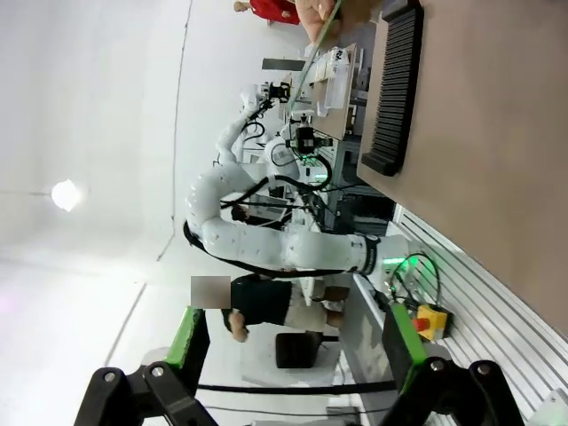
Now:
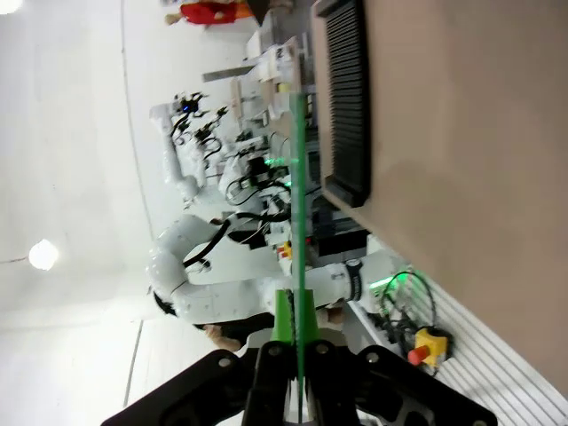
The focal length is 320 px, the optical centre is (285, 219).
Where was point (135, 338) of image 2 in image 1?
[134, 299]
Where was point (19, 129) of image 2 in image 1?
[70, 76]
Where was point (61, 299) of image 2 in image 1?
[70, 248]
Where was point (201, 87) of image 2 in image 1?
[253, 78]
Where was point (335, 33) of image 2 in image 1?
[394, 34]
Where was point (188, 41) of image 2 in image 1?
[251, 31]
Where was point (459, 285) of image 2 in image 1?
[467, 236]
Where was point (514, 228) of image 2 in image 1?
[516, 179]
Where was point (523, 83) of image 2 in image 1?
[531, 71]
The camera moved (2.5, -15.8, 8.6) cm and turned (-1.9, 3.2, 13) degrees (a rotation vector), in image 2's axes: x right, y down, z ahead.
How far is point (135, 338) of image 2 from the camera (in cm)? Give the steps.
Match in image 1: (134, 299)
Lens distortion: too large to triangulate
Estimated depth ≈ 344.0 cm
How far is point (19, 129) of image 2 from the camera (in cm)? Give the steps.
Match in image 1: (70, 76)
Lens distortion: too large to triangulate
Estimated depth ≈ 363.0 cm
